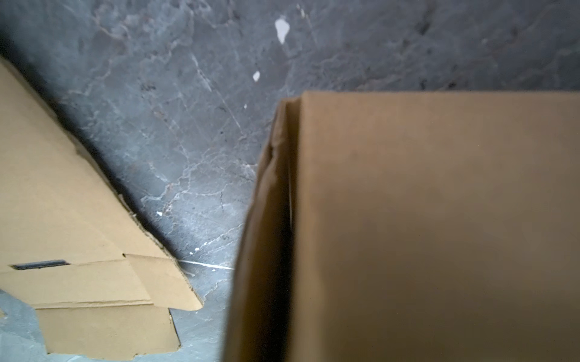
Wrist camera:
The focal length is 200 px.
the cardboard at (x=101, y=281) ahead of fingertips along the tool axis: 5.2 cm
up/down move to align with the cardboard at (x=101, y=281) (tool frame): down 6.2 cm
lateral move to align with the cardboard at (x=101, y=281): left 15.3 cm
